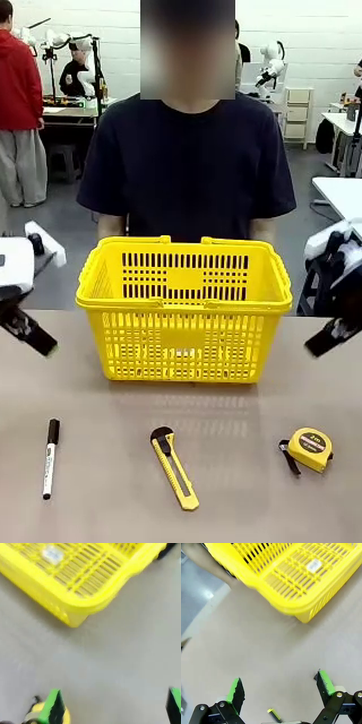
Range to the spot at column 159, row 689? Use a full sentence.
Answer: The distance from the camera to the spot at column 159, row 689 is 13.1 in.
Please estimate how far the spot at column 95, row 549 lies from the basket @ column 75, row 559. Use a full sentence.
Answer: From the spot at column 95, row 549 to the basket @ column 75, row 559 it is 2.0 in.
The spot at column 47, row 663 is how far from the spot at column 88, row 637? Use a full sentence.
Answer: The Euclidean distance from the spot at column 88, row 637 to the spot at column 47, row 663 measures 3.4 in.
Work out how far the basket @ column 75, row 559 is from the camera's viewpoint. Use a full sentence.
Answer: From where the picture was taken, the basket @ column 75, row 559 is about 14.7 in away.
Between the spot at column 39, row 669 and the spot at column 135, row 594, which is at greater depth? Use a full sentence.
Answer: Between the spot at column 39, row 669 and the spot at column 135, row 594, the more distant from the lens is the spot at column 135, row 594.
